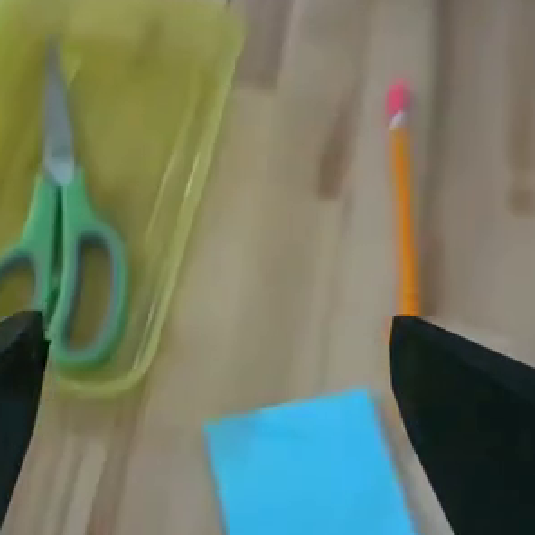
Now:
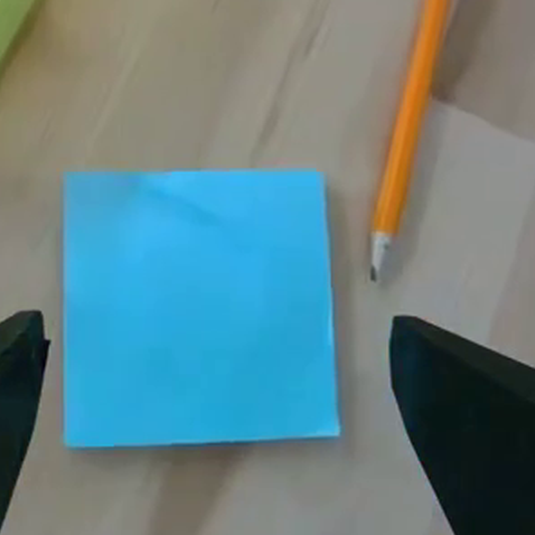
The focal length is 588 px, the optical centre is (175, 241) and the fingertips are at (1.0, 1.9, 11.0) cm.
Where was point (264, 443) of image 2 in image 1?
out of view
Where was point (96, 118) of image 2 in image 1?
[214, 383]
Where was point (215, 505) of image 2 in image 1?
out of view
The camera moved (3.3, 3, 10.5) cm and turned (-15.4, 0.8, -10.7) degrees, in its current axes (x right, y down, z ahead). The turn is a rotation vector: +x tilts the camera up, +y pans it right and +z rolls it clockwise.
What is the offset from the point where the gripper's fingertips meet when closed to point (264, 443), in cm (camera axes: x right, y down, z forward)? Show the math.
In image 1: out of view, so can't triangulate
Depth ≈ 17.1 cm
Right of the camera = (x - centre x) * depth / focal length = (264 - 175) * 17.1 / 588 = 2.6 cm
Down from the camera = (y - centre y) * depth / focal length = (443 - 241) * 17.1 / 588 = 5.9 cm
From the fingertips = (right, down, depth) - fingertips = (2.6, 5.9, 17.1) - (1.0, 1.9, 11.0) = (1.6, 4.0, 6.1) cm
If I closed now, would that point be between the fingertips? no
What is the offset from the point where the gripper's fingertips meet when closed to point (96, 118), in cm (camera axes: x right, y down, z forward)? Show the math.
In image 1: (214, 383)
Lens distortion: small
With the camera's turn undone = (214, 383) rotated by (15.4, -0.8, 10.7) degrees = (193, 227)
Shift in y = 227 - 118 = 109 px
Pixels from centre = 227 - 241 = -14 px
Depth = (focal length * move down - pixels from centre * move ahead) / shift = (588 * 3 - (-14) * 10.5) / 109 = (1764 - (-147)) / 109 = 1911 / 109 = 17.5 cm
Right of the camera = (x - centre x) * depth / focal length = (96 - 175) * 17.5 / 588 = -2.4 cm
Down from the camera = (y - centre y) * depth / focal length = (118 - 241) * 17.5 / 588 = -3.7 cm
From the fingertips = (right, down, depth) - fingertips = (-2.4, -3.7, 17.5) - (1.0, 1.9, 11.0) = (-3.4, -5.6, 6.5) cm
If I closed now, would that point be between the fingertips? no
